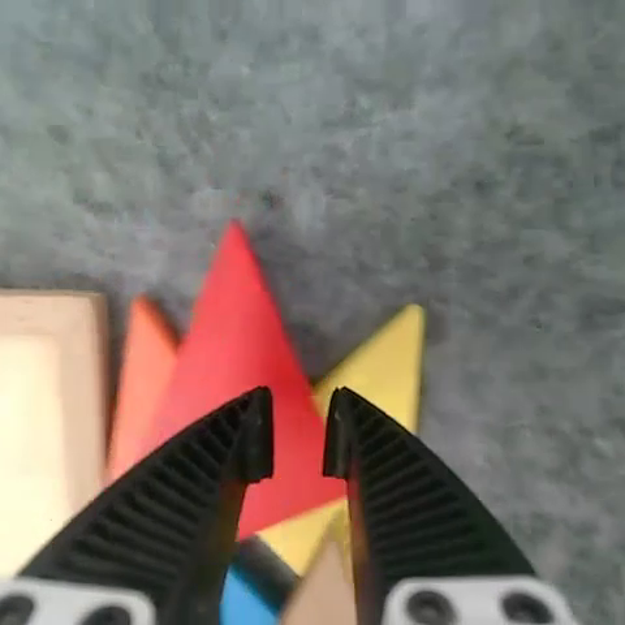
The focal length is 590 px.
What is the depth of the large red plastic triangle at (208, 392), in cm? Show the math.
Real span ≈ 3.8 cm
Endpoints: (158, 414), (294, 356)
Apparent span = √((294 - 158)² + (414 - 356)²) = 148 px
Depth = focal length · real span / apparent span = 590 · 3.8 / 148 = 15.1 cm
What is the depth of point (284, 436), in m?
0.15
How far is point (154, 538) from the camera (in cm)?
8.6
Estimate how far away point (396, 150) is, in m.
0.15
